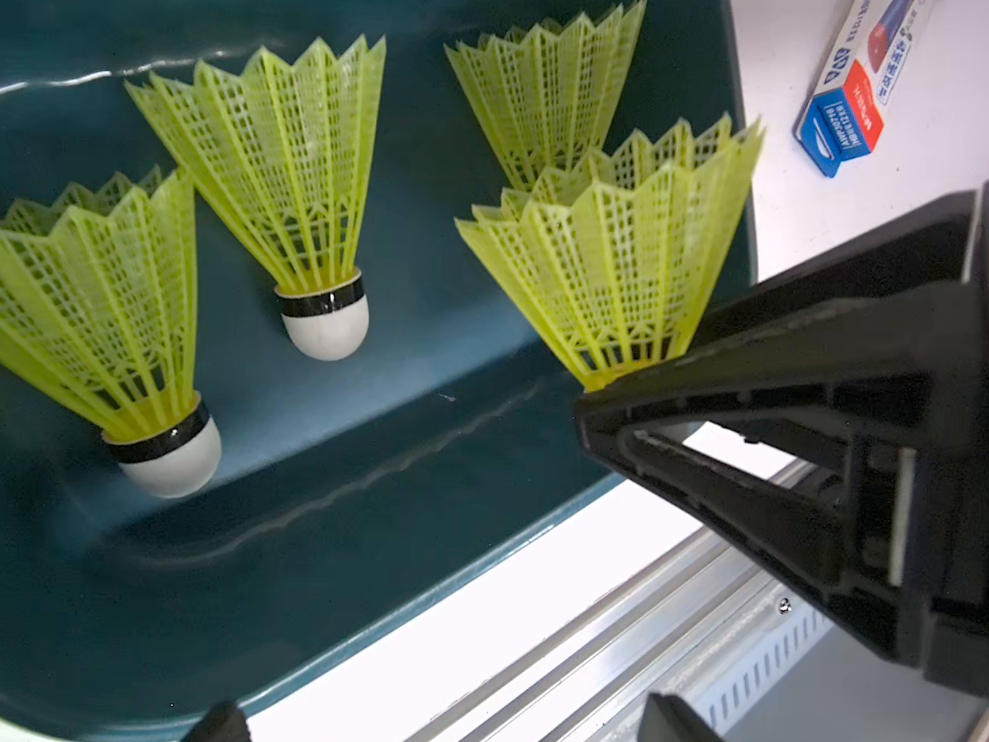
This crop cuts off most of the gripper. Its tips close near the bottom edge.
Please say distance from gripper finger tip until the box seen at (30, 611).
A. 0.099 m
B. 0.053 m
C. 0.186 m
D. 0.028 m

A.

